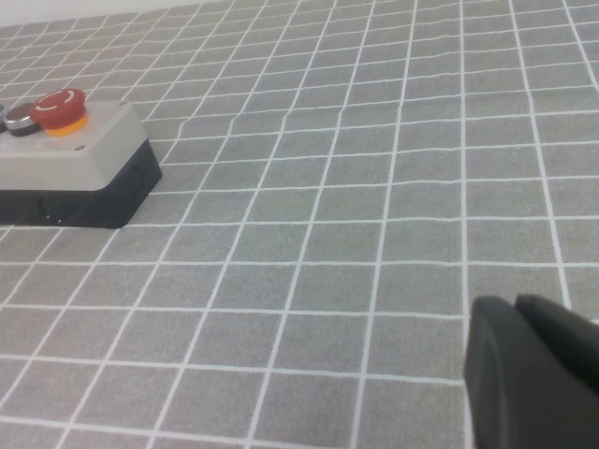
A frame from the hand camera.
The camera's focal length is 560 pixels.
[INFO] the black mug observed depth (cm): not found
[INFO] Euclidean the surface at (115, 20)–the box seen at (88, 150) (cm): 48.7
